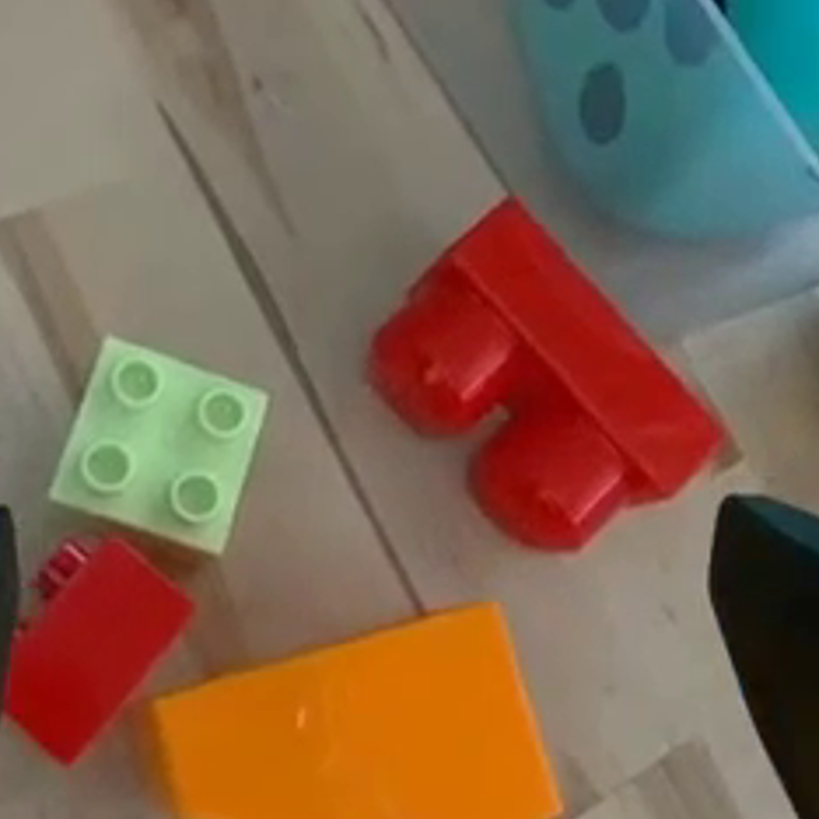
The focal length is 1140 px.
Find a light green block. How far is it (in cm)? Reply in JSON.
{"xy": [152, 435], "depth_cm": 20.2}
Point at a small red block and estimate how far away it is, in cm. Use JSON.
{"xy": [89, 642], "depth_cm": 17.7}
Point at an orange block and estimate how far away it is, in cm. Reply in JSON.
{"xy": [344, 736], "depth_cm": 18.4}
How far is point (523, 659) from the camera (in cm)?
22.8
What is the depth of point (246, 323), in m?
0.234
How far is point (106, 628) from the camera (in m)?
0.178
